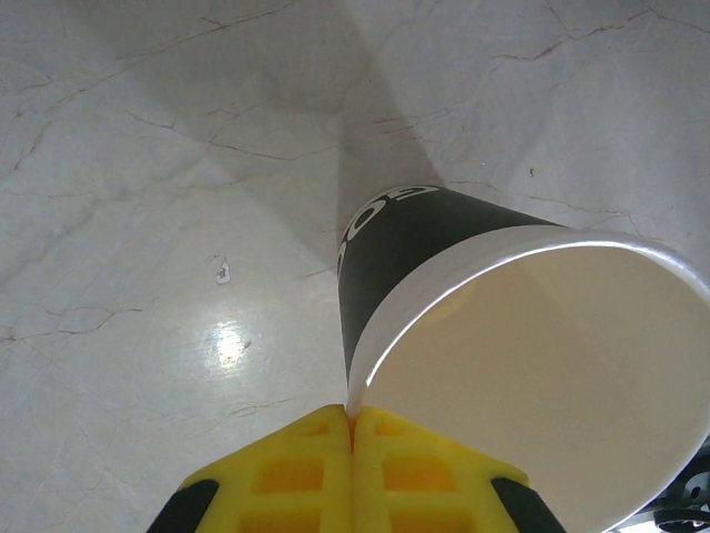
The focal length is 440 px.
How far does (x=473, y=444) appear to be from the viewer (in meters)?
0.131

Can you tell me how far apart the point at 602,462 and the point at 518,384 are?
0.030 meters

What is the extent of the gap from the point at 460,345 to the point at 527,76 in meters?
0.114

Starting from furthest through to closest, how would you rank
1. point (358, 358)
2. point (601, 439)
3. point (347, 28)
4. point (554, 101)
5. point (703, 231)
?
1. point (703, 231)
2. point (554, 101)
3. point (347, 28)
4. point (601, 439)
5. point (358, 358)

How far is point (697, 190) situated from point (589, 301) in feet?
0.477

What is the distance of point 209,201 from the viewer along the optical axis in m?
0.171

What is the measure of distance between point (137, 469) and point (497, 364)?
0.178m

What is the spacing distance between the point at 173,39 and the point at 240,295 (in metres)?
0.100

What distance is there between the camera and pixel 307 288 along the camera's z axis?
0.192 metres

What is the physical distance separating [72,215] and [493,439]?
0.168m

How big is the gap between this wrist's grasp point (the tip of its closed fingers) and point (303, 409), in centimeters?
12.8

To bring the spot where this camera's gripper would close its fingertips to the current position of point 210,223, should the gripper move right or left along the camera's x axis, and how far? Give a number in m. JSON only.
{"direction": "left", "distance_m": 0.056}

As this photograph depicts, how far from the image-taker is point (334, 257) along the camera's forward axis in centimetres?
18.9

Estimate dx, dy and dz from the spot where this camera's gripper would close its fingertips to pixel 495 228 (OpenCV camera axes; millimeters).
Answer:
(31, -44, 3)

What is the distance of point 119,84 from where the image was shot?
0.151 meters

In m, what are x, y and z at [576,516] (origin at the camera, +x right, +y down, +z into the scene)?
(0.060, 0.065, 0.113)

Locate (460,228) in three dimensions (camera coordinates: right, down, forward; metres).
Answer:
(0.026, -0.009, 0.102)

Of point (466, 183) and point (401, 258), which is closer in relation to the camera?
point (401, 258)

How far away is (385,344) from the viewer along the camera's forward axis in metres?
0.080

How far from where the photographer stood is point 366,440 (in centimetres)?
7.4

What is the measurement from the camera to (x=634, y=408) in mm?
114

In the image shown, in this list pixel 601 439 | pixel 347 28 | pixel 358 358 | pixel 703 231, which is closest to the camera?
pixel 358 358

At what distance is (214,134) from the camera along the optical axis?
0.533 feet

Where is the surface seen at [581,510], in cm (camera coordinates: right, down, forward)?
(6.1, 6.3, 11.3)

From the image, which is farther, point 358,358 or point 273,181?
point 273,181

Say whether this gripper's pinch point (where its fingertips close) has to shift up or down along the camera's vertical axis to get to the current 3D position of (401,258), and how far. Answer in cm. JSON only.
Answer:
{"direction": "up", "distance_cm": 3.7}
